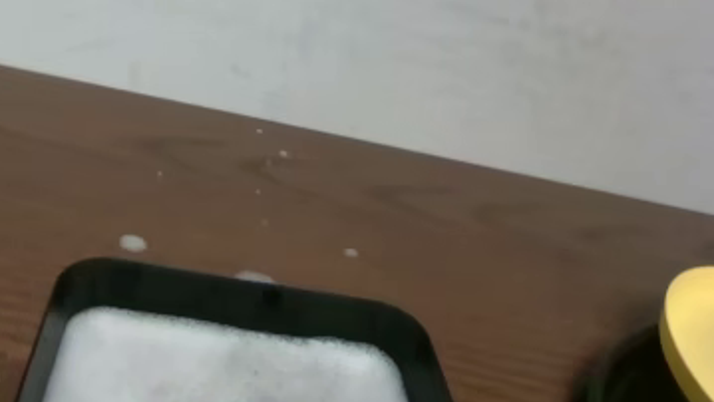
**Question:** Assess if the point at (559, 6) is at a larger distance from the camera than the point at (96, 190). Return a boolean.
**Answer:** true

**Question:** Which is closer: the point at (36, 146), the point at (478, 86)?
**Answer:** the point at (36, 146)

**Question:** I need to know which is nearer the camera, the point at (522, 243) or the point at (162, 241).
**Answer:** the point at (162, 241)

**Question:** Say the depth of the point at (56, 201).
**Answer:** approximately 15.8 inches

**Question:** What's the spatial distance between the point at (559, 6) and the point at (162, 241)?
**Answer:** approximately 16.3 inches

